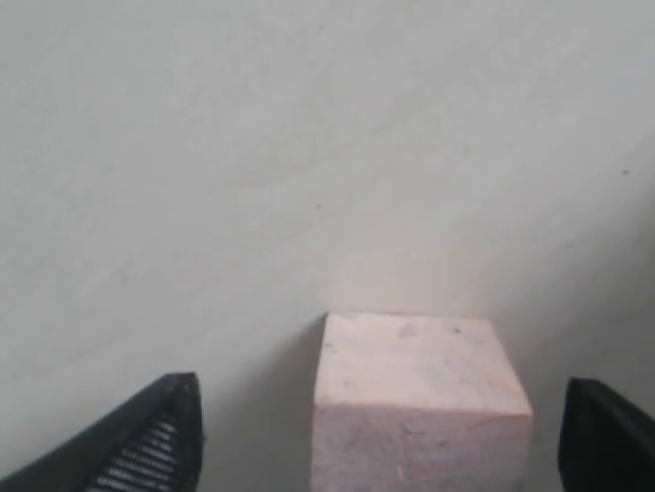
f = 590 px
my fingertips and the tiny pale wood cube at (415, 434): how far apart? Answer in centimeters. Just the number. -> 2
